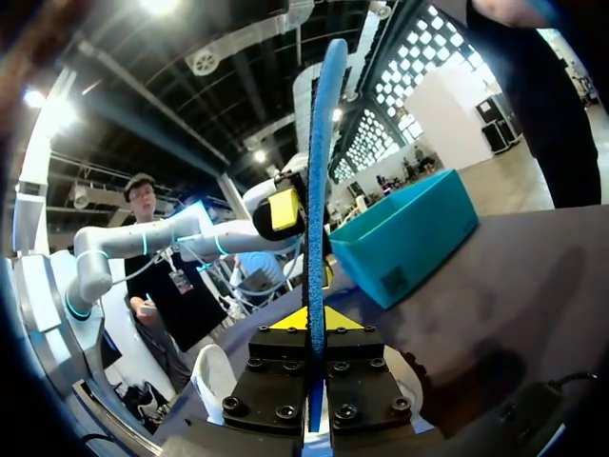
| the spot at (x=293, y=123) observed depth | 259.9 in. |
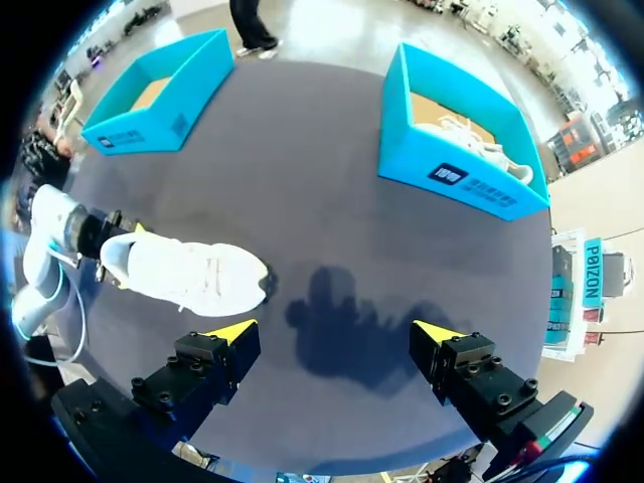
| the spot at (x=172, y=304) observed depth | 10.9 in. |
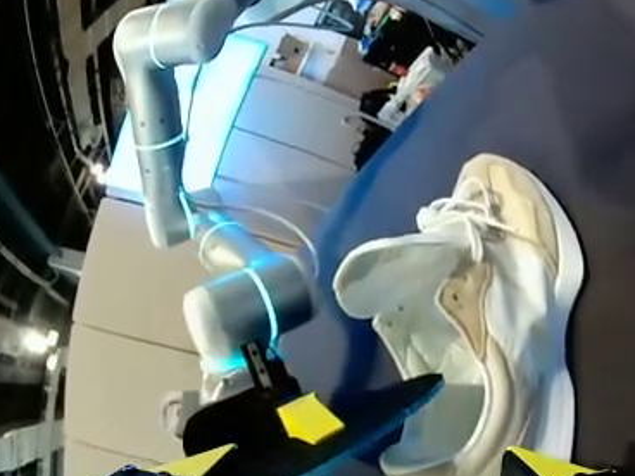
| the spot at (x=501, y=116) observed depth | 14.8 in. |
